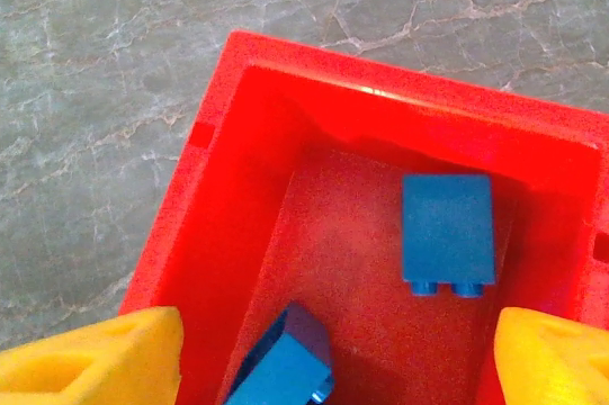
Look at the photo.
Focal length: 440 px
Q: Along the approach axis only, how far from the fingertips to the small blue lego at 448,235? I need it in inches. Tell me briefly.
A: Estimated 2.3in.
Q: Is the small blue lego at 448,235 on the gripper's line, within 0.8in?
A: no
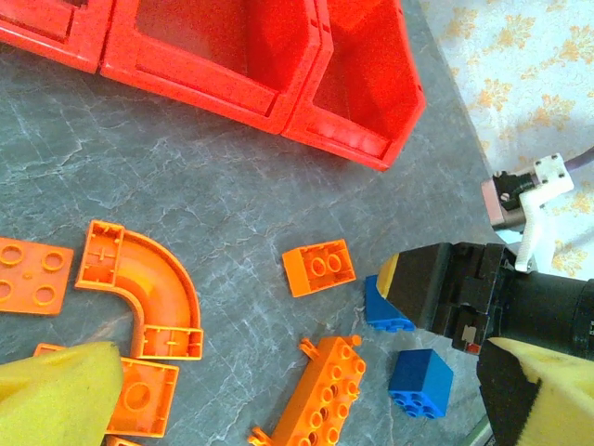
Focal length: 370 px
Q: Along the approach axis only, how far from the fingertips to the curved arch? I need it in inches. Tell me briefly.
A: Estimated 3.5in.
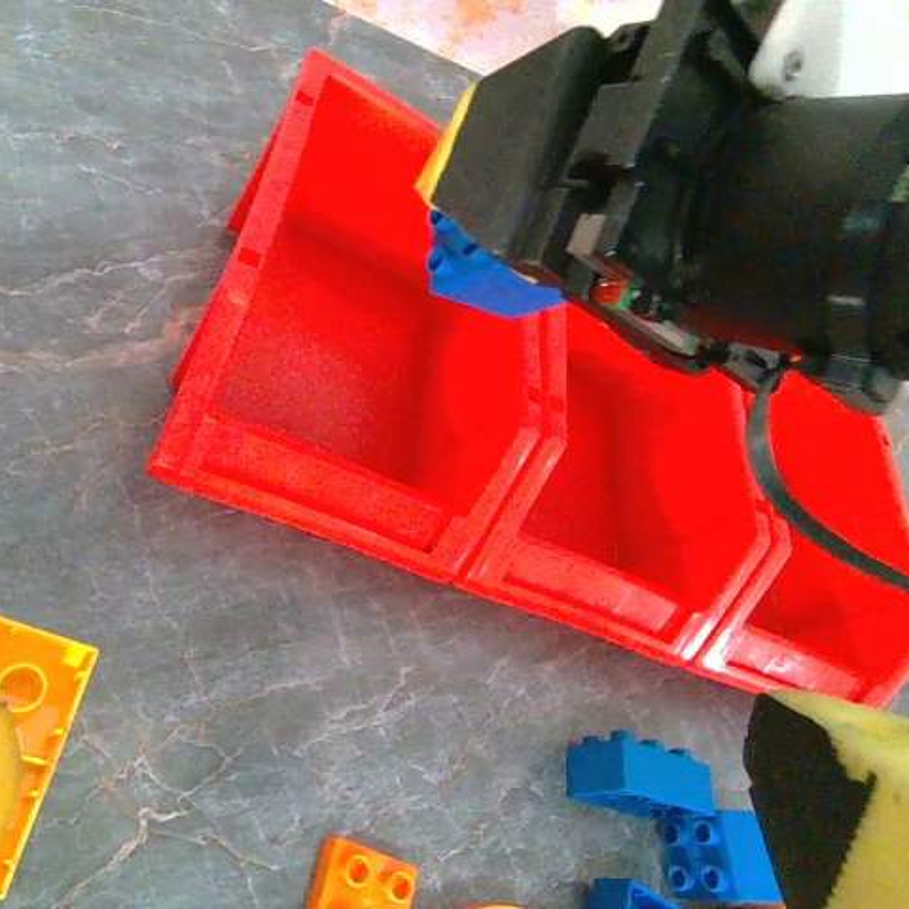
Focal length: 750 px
Q: Along the approach axis only, how far from the fingertips to the orange square brick at 358,879? I need it in inches. Tell me briefly.
A: Estimated 3.3in.
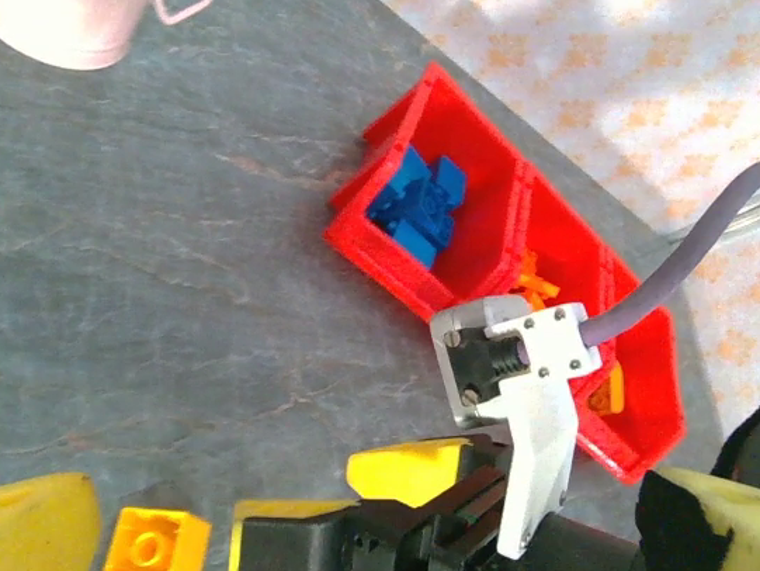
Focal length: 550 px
Q: Along the approach axis only, how far from the fingertips to the pink cup? I need it in inches. Tell me briefly.
A: Estimated 9.9in.
